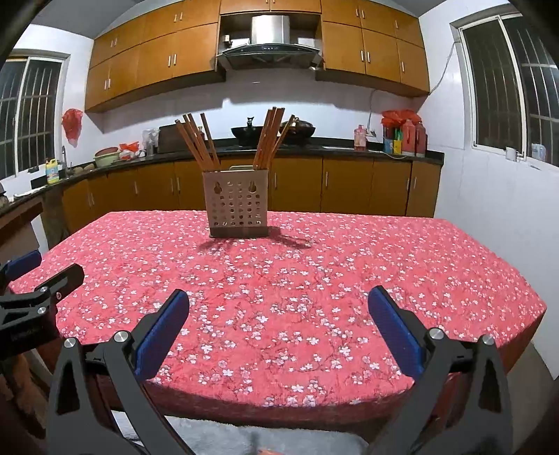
Input: Is the red floral cloth at pixel (297, 280) less than 40 cm out from the lens?
Output: yes
Input: Depth check: which is nearer the camera, pixel (355, 103) or pixel (192, 295)?
Output: pixel (192, 295)
